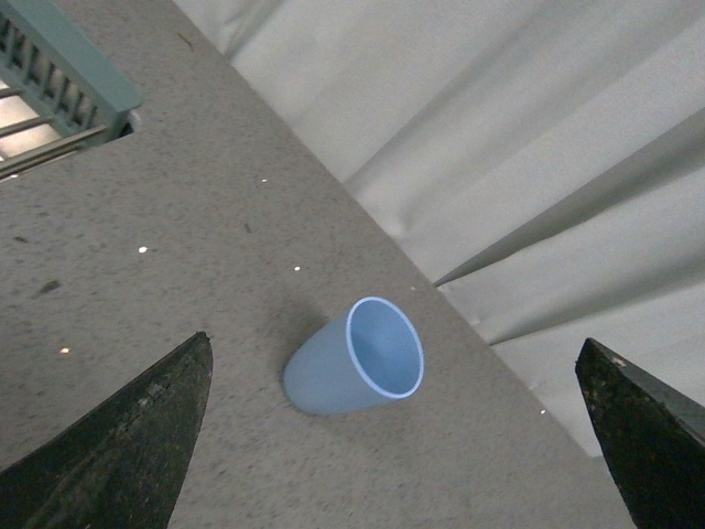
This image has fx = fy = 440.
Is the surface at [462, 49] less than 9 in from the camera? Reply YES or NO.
NO

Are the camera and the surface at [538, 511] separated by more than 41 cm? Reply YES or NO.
YES

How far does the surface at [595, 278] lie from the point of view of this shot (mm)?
Approx. 542 mm

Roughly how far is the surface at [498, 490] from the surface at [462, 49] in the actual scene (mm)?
Approx. 492 mm

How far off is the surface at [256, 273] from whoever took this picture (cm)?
Approx. 41.9 cm

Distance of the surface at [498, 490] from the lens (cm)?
Approx. 51.1 cm

